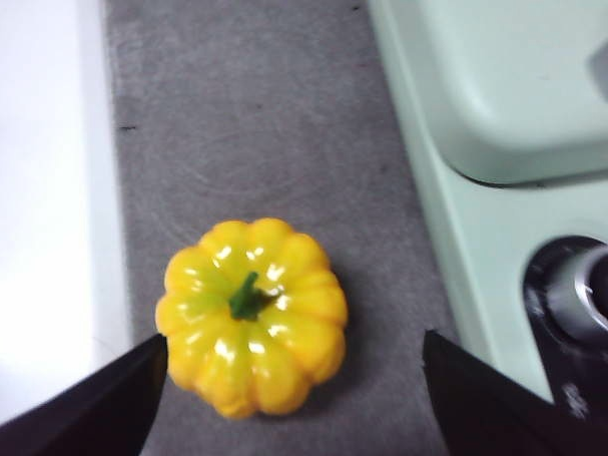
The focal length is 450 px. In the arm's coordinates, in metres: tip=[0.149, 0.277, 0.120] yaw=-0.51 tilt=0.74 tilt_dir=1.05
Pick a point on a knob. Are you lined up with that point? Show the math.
Knob: pixel (578, 288)
Going straight down, the gripper lands at: (294, 365)
Error right in the picture ≈ 0.097 m
Error up in the picture ≈ 0.025 m
Picture right, in the arm's axes = (cos(yaw), sin(yaw)) = (cos(-0.51), sin(-0.51)) = (0.873, -0.488)
Picture up, in the arm's axes = (-sin(yaw), cos(yaw)) = (0.488, 0.873)
Move = error right * picture right + error up * picture up = 0.097 * (0.873, -0.488) + 0.025 * (0.488, 0.873) = (0.097, -0.026) m
Goal = tip + move = (0.149, 0.277) + (0.097, -0.026) = (0.246, 0.251) m
Length of the move = sqrt(0.097^2 + (-0.026)^2) = 0.100 m
Lined up (within 0.02 m)? 0.100 >= 0.02, so no
